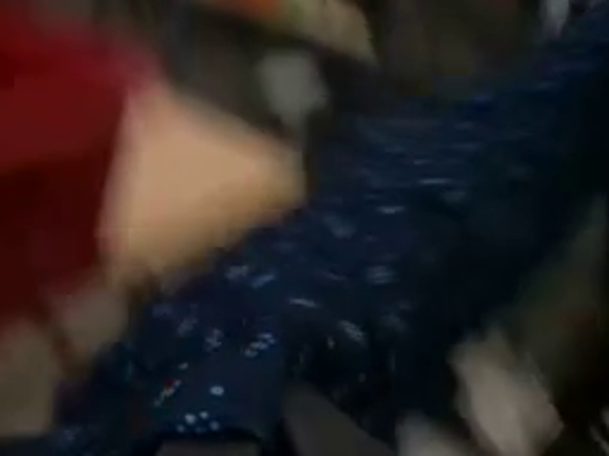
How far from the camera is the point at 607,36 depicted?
400mm

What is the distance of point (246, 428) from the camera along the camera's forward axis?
3.35 inches

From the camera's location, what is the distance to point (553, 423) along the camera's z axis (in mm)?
717

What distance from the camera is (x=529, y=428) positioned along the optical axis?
732mm

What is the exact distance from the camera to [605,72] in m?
0.383

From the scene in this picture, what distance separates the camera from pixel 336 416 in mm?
90

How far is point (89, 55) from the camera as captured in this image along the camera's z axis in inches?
24.85

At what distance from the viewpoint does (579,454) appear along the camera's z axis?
27.75 inches

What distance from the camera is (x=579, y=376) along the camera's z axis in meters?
0.690
